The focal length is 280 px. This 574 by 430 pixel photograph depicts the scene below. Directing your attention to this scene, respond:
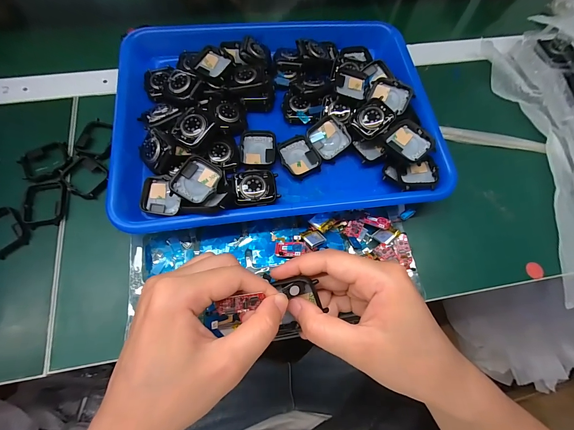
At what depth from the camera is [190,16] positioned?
104.5 centimetres

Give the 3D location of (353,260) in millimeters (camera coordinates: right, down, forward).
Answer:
(42, 29, 175)

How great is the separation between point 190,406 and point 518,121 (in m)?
0.460

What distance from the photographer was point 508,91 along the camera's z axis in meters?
0.354

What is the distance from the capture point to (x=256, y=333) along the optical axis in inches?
6.08

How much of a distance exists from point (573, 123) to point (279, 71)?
33.5cm

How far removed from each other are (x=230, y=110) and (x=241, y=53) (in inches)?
2.69

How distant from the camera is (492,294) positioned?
0.585 meters

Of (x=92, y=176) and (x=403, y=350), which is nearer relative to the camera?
(x=403, y=350)

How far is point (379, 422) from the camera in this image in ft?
0.982

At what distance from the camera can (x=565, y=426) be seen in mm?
522

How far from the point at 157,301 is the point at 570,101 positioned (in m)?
0.460

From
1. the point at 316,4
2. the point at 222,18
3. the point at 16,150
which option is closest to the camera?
the point at 16,150

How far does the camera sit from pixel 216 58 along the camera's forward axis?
0.311m

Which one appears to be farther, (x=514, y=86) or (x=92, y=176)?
(x=514, y=86)

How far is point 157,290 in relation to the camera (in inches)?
5.68

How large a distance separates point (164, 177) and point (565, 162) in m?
0.433

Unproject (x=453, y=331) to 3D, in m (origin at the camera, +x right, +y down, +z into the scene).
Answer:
(0.384, 0.270, 0.646)

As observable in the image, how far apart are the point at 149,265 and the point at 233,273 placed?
135 millimetres

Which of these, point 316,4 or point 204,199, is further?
point 316,4

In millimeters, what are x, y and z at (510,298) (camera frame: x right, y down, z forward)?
(459, 171, 574)

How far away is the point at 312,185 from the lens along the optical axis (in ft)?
0.948

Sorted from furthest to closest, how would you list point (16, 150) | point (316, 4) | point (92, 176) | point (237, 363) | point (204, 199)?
point (316, 4), point (16, 150), point (92, 176), point (204, 199), point (237, 363)
